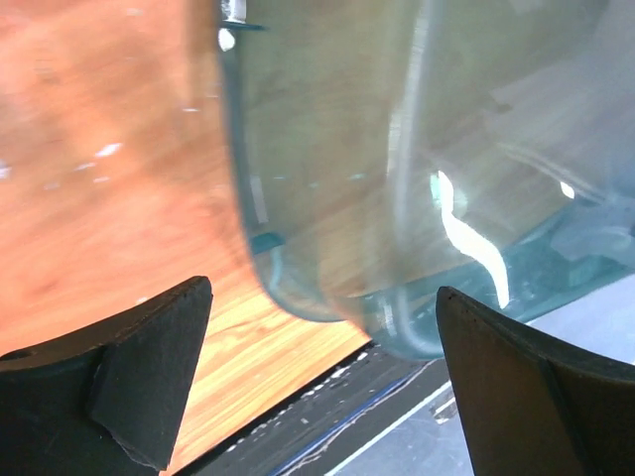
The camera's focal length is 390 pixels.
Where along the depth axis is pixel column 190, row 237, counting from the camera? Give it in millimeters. 195 mm.
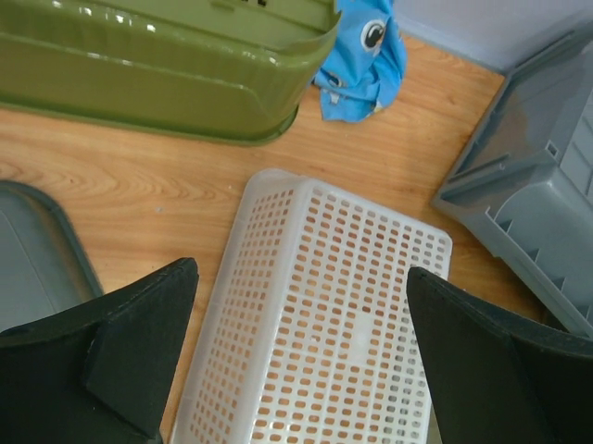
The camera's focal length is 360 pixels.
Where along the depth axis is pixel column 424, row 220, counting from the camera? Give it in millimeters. 529 mm.
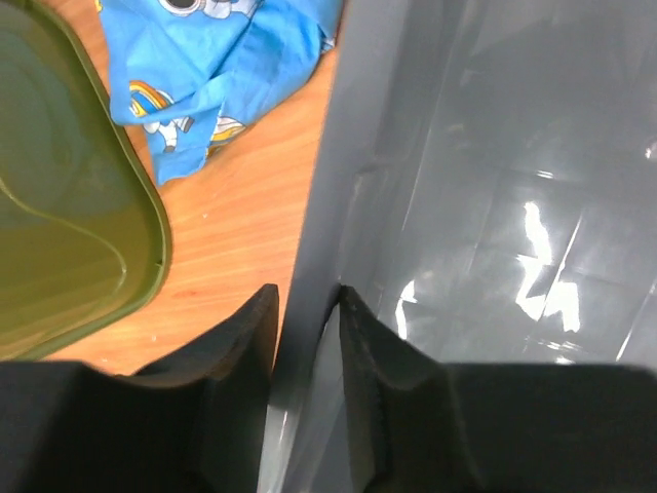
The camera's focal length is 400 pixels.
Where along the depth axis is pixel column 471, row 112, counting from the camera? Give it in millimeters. 226 mm.
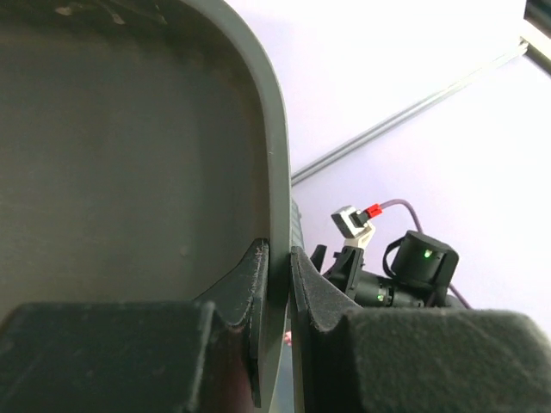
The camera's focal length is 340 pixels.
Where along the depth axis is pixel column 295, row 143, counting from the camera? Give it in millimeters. 1013 mm.
